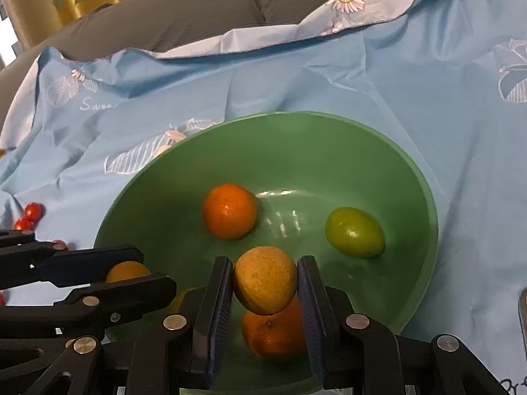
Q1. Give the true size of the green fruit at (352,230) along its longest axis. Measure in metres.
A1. From one end to the other, the green fruit at (352,230) is roughly 0.044m.

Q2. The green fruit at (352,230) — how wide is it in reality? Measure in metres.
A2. The breadth of the green fruit at (352,230) is about 0.032m.

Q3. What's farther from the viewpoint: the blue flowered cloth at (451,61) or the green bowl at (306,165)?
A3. When the blue flowered cloth at (451,61) and the green bowl at (306,165) are compared by camera distance, the farther is the blue flowered cloth.

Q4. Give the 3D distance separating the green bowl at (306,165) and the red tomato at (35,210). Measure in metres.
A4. Between the green bowl at (306,165) and the red tomato at (35,210), the distance is 0.365m.

